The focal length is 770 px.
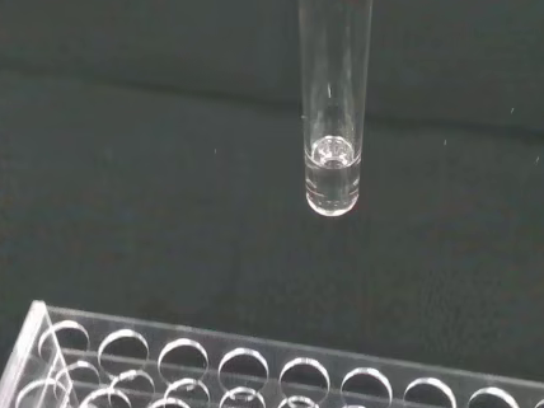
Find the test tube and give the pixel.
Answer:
[334,107]

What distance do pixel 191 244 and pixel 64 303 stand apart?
73mm

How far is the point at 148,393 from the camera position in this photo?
0.355 metres

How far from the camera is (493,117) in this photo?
0.497 metres

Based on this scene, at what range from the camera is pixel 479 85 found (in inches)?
20.26

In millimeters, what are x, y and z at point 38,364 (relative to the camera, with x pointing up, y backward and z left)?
(-67, -327, 97)

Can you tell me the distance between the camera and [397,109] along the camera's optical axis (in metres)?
0.498

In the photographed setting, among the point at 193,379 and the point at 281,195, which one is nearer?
the point at 193,379

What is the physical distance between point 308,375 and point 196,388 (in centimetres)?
5.2

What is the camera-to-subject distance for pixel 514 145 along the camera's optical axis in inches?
19.00

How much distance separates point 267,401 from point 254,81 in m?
0.229

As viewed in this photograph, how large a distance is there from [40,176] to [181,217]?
0.090 m

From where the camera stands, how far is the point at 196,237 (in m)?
0.431

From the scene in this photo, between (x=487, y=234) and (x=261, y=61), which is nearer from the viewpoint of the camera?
(x=487, y=234)

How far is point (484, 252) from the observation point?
1.419 feet

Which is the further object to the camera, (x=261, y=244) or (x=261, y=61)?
(x=261, y=61)

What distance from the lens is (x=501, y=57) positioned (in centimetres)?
53.2

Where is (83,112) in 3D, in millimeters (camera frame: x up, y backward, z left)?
(58, -487, 119)
